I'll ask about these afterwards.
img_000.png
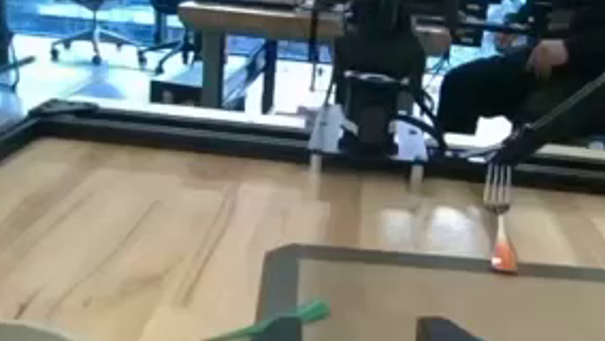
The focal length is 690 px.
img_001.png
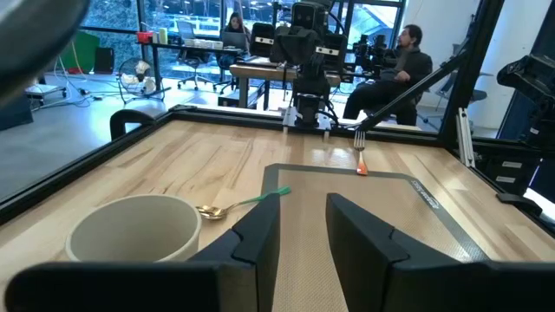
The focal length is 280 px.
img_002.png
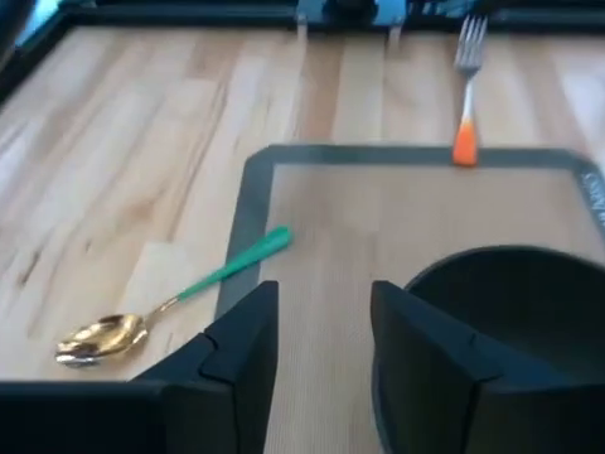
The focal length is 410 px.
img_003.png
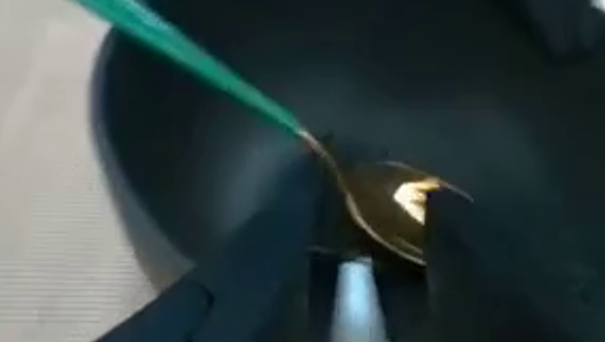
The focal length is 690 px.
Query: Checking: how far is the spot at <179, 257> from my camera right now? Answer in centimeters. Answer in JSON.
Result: {"answer_cm": 12.4}
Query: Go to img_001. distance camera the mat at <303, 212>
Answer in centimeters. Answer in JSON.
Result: {"answer_cm": 41.8}
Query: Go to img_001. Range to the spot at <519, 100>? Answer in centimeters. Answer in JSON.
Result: {"answer_cm": 248.2}
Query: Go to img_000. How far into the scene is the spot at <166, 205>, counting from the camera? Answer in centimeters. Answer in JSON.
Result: {"answer_cm": 62.0}
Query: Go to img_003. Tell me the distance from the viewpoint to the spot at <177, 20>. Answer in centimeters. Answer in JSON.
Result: {"answer_cm": 18.0}
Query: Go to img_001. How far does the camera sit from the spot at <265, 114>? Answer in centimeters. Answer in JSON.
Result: {"answer_cm": 83.6}
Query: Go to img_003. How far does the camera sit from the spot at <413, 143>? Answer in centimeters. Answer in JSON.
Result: {"answer_cm": 21.4}
